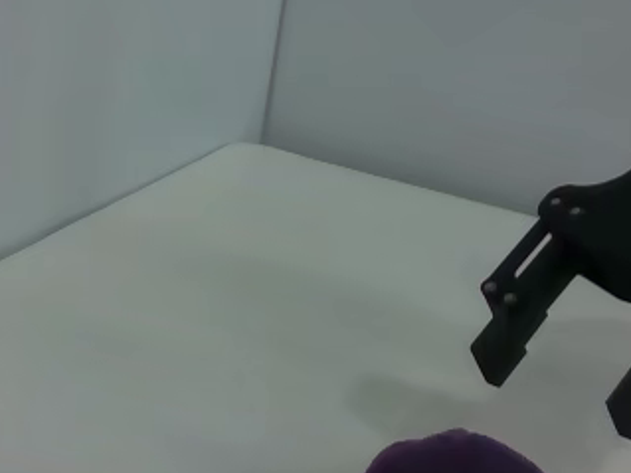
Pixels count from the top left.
Could you check which is nearer to the camera, the spot at (406, 94) or the spot at (135, 238)? Answer: the spot at (135, 238)
Say how far the spot at (270, 198) is from the spot at (372, 280). Answer: about 128 millimeters
If I drew a straight line from the spot at (434, 329) to the spot at (406, 94), how long would it be? Answer: about 268 millimeters
